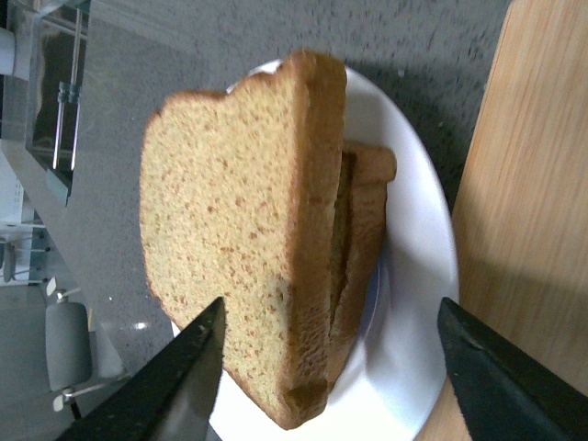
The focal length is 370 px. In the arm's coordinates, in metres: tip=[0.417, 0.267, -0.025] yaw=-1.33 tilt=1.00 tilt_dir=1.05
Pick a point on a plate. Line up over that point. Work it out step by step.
Plate: at (382, 397)
Spot straight below the gripper: (333, 305)
Gap right in the image ~ -0.009 m (measured in the arm's xy plane; from this camera angle, the point appears right of the landing spot)
Gap up in the image ~ -0.036 m
Image right, in the arm's axes = (cos(yaw), sin(yaw)) = (cos(-1.33), sin(-1.33)) = (0.238, -0.971)
Image up, in the arm's axes = (-sin(yaw), cos(yaw)) = (0.971, 0.238)
Move = gap right * image right + gap up * image up = -0.009 * (0.238, -0.971) + (-0.036) * (0.971, 0.238) = (-0.037, 0.000) m
Target = tip + move = (0.417, 0.267) + (-0.037, 0.000) = (0.380, 0.267) m
Distance to move = sqrt((-0.037)**2 + 0.000**2) = 0.037 m
Already lined up (within 0.02 m)? 0.037 >= 0.02, so no
